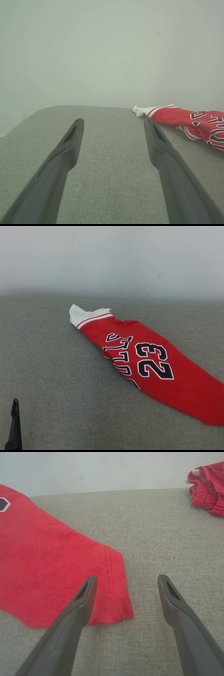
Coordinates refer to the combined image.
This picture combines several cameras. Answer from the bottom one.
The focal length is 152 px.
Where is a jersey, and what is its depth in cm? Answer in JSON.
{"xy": [11, 570], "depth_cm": 15.0}
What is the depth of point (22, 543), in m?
0.163
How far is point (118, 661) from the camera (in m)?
0.113
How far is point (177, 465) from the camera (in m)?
0.456
